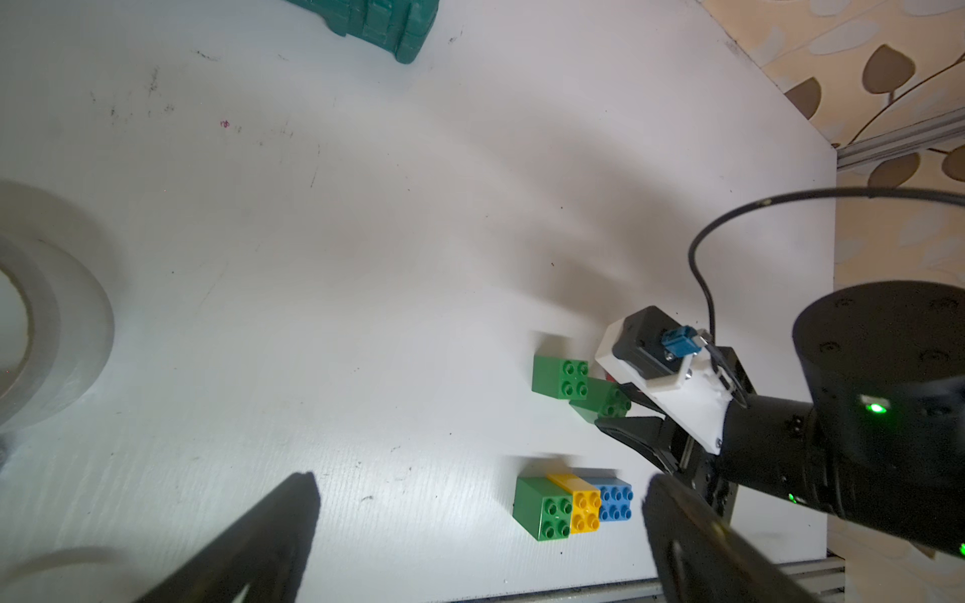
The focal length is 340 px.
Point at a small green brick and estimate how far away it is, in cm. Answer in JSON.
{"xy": [558, 373], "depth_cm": 28.5}
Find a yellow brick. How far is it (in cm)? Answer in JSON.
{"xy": [584, 522], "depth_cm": 27.9}
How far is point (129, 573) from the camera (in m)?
0.185
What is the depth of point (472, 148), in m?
0.295
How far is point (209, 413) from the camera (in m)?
0.204
